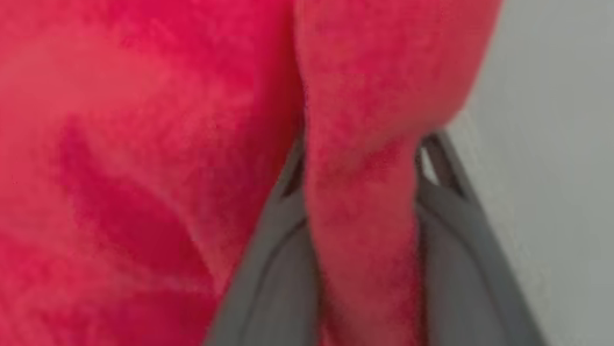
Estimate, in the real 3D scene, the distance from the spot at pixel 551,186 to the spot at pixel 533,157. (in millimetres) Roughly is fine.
36
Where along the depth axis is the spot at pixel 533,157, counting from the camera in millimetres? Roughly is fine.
607
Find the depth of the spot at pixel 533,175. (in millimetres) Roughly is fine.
601
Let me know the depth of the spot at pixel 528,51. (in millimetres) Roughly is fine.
640
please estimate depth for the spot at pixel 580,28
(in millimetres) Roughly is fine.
660
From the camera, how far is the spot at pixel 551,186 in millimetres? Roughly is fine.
604
